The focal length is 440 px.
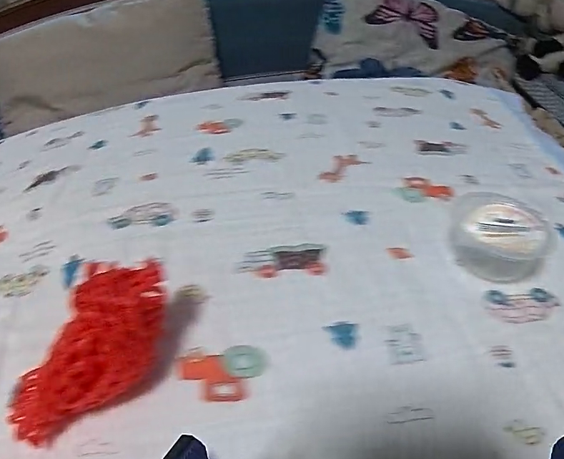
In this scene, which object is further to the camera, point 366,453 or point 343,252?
point 343,252

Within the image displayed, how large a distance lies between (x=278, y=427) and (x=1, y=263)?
26.0cm

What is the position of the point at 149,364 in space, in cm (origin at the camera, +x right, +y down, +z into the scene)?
(-6.6, 6.1, 19.9)

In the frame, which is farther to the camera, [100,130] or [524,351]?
[100,130]

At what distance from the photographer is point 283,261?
0.276m

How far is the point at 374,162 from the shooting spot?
0.370 m

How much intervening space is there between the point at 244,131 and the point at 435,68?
33.88 inches

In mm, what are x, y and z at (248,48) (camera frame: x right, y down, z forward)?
(-110, -499, 1145)

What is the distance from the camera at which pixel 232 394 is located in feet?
0.668

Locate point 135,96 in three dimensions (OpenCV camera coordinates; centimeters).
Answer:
(-36.8, -33.4, 101.4)

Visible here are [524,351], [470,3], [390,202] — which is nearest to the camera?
[524,351]

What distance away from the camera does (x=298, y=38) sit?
1.140 meters

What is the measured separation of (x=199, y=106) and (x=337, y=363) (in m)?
0.364

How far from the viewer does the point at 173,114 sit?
47.0 cm

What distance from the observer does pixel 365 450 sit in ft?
0.577

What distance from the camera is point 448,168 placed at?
1.194ft

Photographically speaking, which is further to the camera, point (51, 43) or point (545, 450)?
point (51, 43)

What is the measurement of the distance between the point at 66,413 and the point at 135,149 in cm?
28.4

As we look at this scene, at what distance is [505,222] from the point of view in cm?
26.4

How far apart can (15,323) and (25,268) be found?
5.4 cm

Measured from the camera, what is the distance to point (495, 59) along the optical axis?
1111 mm

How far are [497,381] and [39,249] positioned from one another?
327 mm

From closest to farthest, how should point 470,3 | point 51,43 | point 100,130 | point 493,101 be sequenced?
point 100,130, point 493,101, point 51,43, point 470,3
